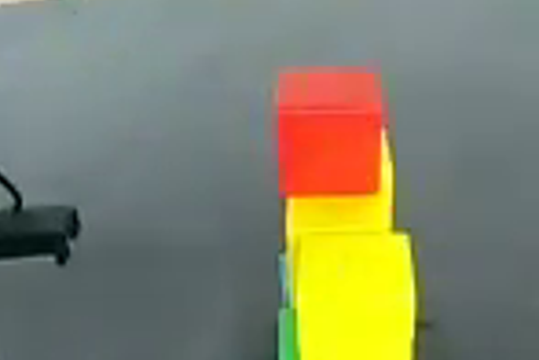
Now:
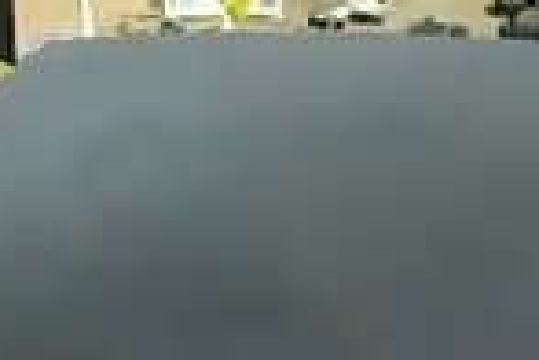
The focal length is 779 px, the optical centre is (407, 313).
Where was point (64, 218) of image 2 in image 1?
[25, 122]
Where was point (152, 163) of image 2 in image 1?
[94, 78]
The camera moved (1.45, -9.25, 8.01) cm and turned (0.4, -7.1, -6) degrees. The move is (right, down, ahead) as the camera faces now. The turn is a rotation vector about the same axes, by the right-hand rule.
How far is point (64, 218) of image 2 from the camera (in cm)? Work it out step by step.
In image 1: (25, 122)
Lens distortion: too large to triangulate
Depth by eye ≈ 40.7 cm
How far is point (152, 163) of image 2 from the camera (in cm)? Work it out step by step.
In image 1: (94, 78)
Lens distortion: too large to triangulate
Depth by eye ≈ 45.1 cm
